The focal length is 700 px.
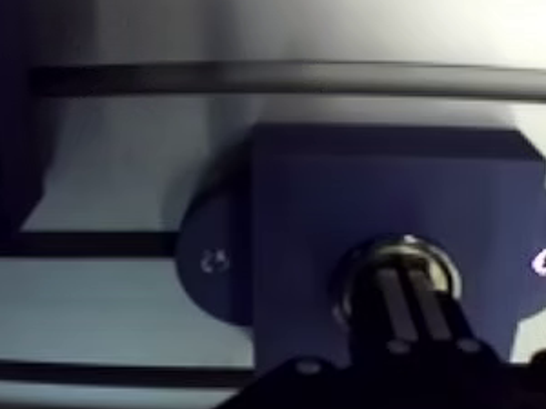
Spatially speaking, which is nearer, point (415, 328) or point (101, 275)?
point (415, 328)

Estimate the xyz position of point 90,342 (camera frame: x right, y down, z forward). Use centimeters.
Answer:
(-6.0, 4.5, 21.9)

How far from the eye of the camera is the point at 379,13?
0.17m

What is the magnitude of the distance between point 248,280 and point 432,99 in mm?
71

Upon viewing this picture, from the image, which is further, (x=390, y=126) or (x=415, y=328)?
(x=390, y=126)

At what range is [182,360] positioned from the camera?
0.22 metres

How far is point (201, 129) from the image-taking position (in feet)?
0.62

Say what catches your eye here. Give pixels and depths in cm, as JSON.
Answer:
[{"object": "dark blue housing", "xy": [301, 220], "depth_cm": 17.3}, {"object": "bearing", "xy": [404, 251], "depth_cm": 17.2}]

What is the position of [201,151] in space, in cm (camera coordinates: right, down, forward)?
(-2.0, -1.5, 19.2)

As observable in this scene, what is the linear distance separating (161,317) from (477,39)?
0.12 meters

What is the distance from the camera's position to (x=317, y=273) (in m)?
0.18

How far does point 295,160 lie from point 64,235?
8.3cm

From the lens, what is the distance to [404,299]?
15.8cm

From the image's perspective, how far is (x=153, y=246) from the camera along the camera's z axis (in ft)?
0.69

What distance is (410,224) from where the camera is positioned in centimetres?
17.3

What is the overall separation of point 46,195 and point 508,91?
136 millimetres

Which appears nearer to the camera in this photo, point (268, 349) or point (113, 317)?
point (268, 349)

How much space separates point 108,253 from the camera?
8.18 inches
